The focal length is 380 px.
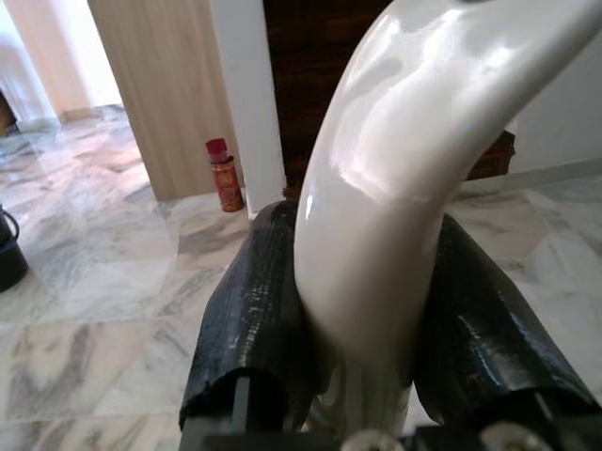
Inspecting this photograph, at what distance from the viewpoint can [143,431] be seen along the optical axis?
0.863 m

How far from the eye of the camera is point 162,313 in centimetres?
115.8

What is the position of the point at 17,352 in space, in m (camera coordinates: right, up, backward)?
(-0.812, -0.383, -1.095)

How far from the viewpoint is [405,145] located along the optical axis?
0.265 ft

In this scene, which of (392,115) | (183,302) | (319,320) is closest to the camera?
(319,320)

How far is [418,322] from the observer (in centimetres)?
6.5

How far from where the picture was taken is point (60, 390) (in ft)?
3.190

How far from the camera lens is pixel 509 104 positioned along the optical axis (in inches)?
2.83

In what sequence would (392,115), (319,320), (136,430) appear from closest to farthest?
(319,320), (392,115), (136,430)

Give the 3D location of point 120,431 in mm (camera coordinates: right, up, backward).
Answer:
(-410, -485, -868)

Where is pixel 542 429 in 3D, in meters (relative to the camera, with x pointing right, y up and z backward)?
(0.048, -0.042, -0.075)

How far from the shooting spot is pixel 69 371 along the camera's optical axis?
101.6cm

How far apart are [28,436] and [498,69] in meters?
1.176

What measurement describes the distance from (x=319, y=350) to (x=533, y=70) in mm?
62

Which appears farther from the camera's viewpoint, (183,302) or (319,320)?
(183,302)

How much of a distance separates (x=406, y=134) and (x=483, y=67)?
0.73 inches

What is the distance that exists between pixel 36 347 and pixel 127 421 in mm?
435

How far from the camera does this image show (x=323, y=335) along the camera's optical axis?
0.209 feet

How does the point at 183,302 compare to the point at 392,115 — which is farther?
the point at 183,302

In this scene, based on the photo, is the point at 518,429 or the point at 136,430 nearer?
the point at 518,429

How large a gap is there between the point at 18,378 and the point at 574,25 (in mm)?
1323

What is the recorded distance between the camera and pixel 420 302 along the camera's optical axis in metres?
0.064

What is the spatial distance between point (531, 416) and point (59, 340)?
132.0cm
